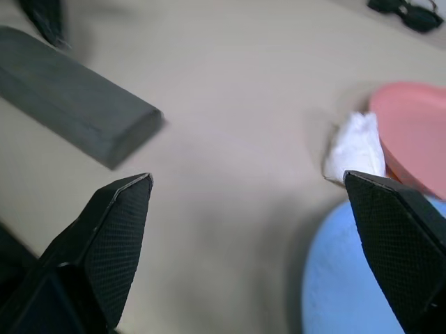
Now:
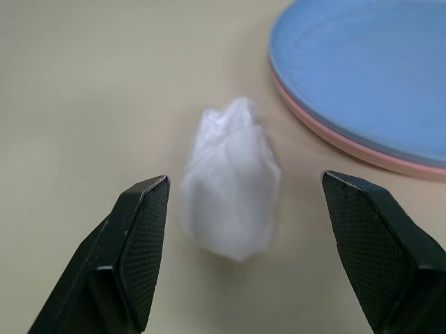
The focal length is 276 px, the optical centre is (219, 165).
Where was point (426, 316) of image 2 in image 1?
on the gripper
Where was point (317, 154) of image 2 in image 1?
[387, 155]
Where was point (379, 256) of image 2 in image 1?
on the gripper
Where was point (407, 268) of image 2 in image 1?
on the gripper
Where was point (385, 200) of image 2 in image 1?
on the gripper
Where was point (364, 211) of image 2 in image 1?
on the gripper
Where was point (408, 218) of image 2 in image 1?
on the gripper
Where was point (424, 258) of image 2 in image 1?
on the gripper
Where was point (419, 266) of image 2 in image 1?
on the gripper
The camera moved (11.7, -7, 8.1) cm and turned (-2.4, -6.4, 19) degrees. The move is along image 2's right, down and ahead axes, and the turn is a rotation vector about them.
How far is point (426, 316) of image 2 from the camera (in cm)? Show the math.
Same point in image 1: it moves with the camera, so can't triangulate
Depth by eye ~ 5.8 cm
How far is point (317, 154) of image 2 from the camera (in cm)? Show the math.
Same point in image 1: (387, 155)
Lens distortion: small
Without the rotation = (387, 155) rotated by (2.4, 6.4, -19) degrees = (417, 78)
Disparity in x = 417 - 317 = 100 px
Pixels from centre = 417 - 219 = 198 px
Depth = (focal length * move right - pixels from centre * move ahead) / disparity = (276 * 11.7 - 198 * 8.1) / 100 = (3229.2 - 1603.8) / 100 = 1625.4 / 100 = 16.3 cm
